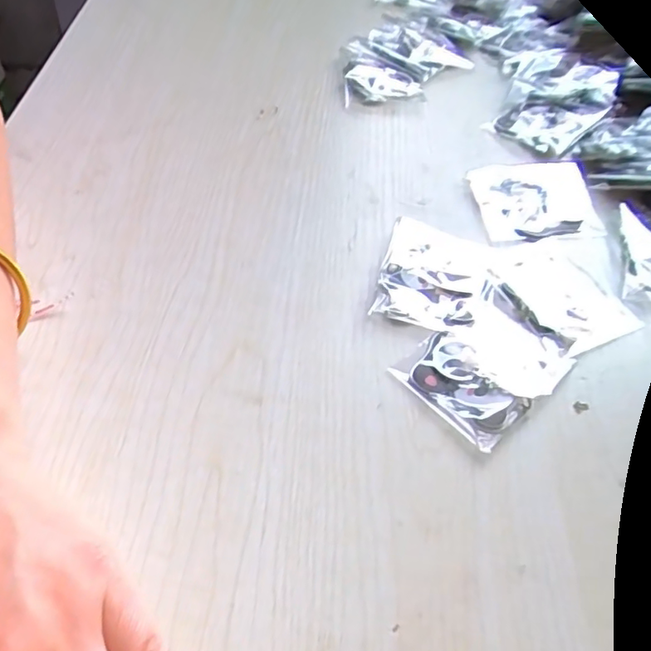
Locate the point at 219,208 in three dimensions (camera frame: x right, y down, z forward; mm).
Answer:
(-61, -67, 324)

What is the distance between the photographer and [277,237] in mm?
312

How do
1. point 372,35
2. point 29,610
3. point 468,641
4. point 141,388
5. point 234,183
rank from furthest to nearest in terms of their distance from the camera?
point 372,35
point 234,183
point 141,388
point 468,641
point 29,610

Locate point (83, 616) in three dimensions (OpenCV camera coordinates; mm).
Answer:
(-73, 87, 168)

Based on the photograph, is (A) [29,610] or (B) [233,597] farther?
(B) [233,597]

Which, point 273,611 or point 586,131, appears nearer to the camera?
point 273,611

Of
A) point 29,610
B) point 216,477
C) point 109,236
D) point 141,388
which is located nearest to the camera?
point 29,610

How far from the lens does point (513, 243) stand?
0.314m

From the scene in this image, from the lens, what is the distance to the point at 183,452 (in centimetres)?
23.5

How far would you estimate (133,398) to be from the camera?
0.248 metres

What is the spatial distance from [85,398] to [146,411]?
0.028 metres

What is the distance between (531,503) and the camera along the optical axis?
0.227 m

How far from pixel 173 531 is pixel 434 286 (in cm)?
16.7

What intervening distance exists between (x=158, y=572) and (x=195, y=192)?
0.209m

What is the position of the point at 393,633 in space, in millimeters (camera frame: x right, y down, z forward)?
(24, 108, 197)

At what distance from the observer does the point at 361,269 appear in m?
0.296

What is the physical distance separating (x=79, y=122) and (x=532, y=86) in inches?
12.16

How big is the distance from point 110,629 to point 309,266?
18.7 centimetres

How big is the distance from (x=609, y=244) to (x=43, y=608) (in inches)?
12.45

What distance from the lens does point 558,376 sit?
25.9cm

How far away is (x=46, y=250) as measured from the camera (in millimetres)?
296

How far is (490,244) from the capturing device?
31.1cm
